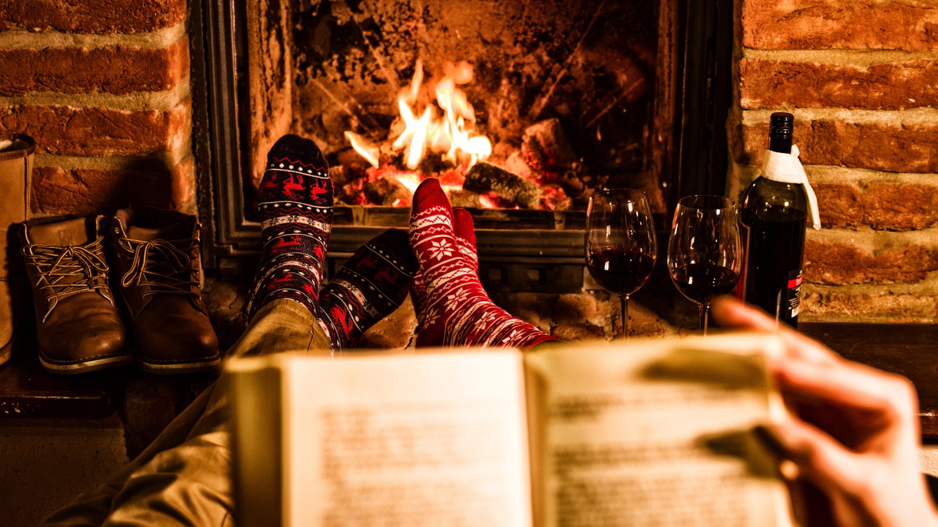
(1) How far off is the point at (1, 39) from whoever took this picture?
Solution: Approx. 1.72 meters.
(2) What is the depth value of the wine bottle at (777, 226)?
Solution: Approx. 1.54 meters.
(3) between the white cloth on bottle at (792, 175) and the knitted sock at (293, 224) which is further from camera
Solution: The knitted sock.
